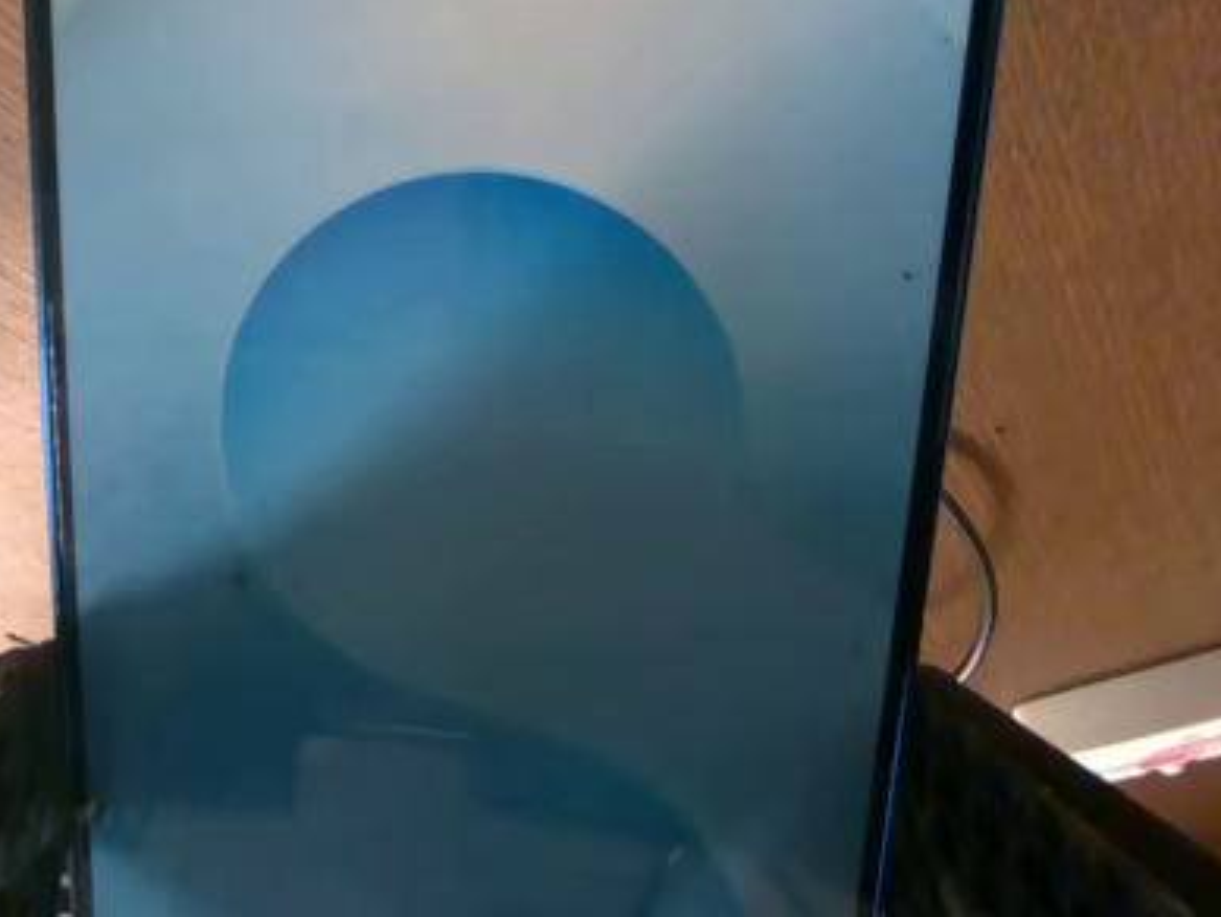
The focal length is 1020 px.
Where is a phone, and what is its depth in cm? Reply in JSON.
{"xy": [516, 67], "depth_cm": 7.5}
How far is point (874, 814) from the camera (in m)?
0.087
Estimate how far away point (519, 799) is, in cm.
9.2
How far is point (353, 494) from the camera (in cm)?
8.5
